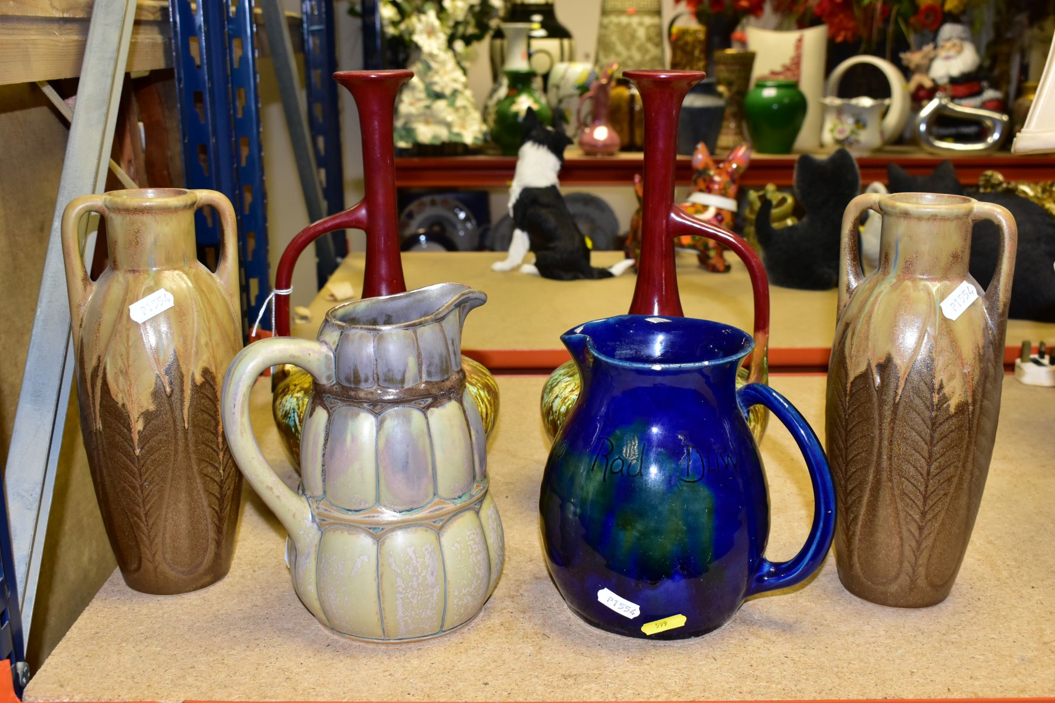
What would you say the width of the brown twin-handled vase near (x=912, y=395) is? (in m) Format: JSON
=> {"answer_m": 0.116}
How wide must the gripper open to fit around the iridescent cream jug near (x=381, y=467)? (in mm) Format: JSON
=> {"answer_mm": 155}
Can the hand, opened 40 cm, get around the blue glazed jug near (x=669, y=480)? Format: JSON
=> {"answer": true}
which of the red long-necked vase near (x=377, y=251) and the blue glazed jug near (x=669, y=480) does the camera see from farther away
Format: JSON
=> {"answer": "red long-necked vase"}
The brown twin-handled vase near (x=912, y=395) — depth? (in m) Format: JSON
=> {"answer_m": 0.991}
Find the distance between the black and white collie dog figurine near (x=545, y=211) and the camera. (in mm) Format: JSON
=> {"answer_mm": 1885}
